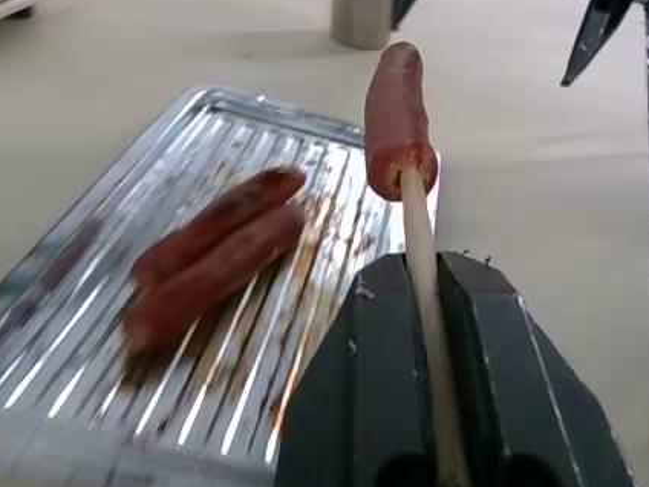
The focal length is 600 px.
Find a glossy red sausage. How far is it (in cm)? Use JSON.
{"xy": [397, 120], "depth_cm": 13.3}
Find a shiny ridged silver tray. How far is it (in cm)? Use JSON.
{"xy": [74, 374], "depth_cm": 17.8}
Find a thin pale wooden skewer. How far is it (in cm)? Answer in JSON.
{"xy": [423, 268], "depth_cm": 9.2}
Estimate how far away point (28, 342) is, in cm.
18.4
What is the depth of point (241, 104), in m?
0.33
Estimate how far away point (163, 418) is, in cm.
17.1
